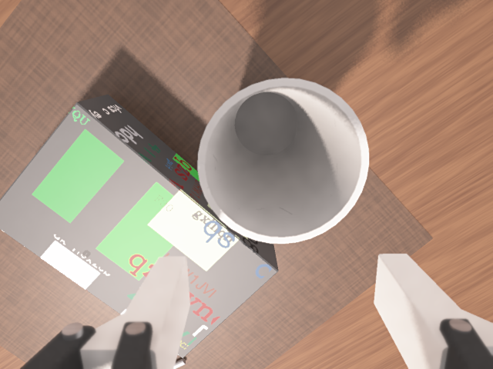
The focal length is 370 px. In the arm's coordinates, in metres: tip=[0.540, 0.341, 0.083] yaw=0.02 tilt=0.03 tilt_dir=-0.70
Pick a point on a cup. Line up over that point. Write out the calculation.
Cup: at (283, 161)
Where the gripper would land: (273, 238)
Offset right in the image ~ 0.013 m
Offset up in the image ~ 0.012 m
Image right, in the arm's axes = (cos(yaw), sin(yaw)) = (cos(0.02), sin(0.02)) = (1.000, 0.020)
Image up, in the arm's axes = (-sin(yaw), cos(yaw)) = (-0.020, 1.000)
Move = offset right * image right + offset up * image up = 0.013 * (1.000, 0.020) + 0.012 * (-0.020, 1.000) = (0.013, 0.012) m
Goal = tip + move = (0.540, 0.341) + (0.013, 0.012) = (0.553, 0.353) m
Length of the move = sqrt(0.013**2 + 0.012**2) = 0.018 m
Lined up before moving (within 0.02 m)? 0.018 < 0.02, so yes
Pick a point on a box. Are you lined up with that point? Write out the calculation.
Box: at (129, 217)
Where the gripper would land: (273, 238)
Offset right in the image ~ -0.081 m
Offset up in the image ~ -0.014 m, ignoring height (the point only appears above the landing spot because of the viewpoint)
Image right, in the arm's axes = (cos(yaw), sin(yaw)) = (cos(0.02), sin(0.02)) = (1.000, 0.020)
Image up, in the arm's axes = (-sin(yaw), cos(yaw)) = (-0.020, 1.000)
Move = offset right * image right + offset up * image up = -0.081 * (1.000, 0.020) + (-0.014) * (-0.020, 1.000) = (-0.081, -0.016) m
Goal = tip + move = (0.540, 0.341) + (-0.081, -0.016) = (0.459, 0.325) m
Length of the move = sqrt((-0.081)**2 + (-0.016)**2) = 0.083 m
Lined up (within 0.02 m)? 0.083 >= 0.02, so no
